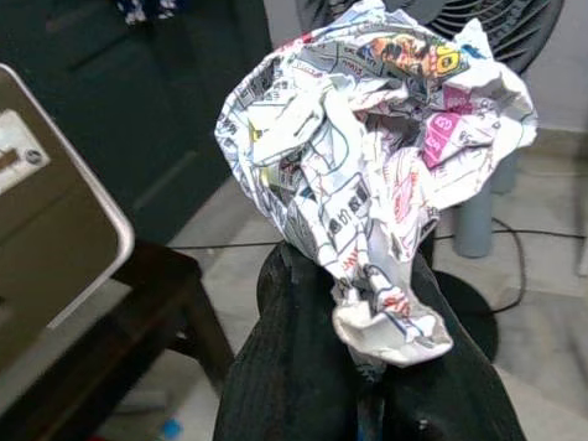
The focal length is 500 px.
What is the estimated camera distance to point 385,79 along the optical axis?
0.264 ft

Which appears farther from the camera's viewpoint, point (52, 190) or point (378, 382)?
point (52, 190)

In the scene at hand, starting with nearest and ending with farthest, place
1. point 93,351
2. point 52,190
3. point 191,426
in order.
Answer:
point 52,190 < point 93,351 < point 191,426

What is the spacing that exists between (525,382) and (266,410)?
0.921 m

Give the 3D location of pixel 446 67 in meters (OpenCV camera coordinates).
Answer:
(0.024, -0.024, 0.079)

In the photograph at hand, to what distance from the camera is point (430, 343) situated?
0.200 feet

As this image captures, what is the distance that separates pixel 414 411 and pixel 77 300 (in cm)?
43.9

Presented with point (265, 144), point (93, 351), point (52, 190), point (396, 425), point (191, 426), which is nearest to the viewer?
point (396, 425)

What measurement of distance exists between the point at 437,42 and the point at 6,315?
16.34 inches

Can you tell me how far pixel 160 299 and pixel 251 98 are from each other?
508 mm

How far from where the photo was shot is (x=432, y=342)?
61 mm

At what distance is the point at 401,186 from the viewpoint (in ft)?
0.237

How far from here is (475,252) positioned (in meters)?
1.046

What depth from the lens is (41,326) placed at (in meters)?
0.419

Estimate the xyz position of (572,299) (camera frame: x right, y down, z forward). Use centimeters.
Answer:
(52.8, 14.9, 94.3)

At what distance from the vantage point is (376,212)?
0.067 meters

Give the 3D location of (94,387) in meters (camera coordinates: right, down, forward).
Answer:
(-0.195, 0.163, 0.496)

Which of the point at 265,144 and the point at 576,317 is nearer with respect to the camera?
the point at 265,144

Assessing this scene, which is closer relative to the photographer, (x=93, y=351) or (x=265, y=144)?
(x=265, y=144)

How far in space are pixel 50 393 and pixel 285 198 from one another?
50.8 cm

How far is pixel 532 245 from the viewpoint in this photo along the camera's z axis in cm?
105.0

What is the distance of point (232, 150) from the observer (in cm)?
8.7
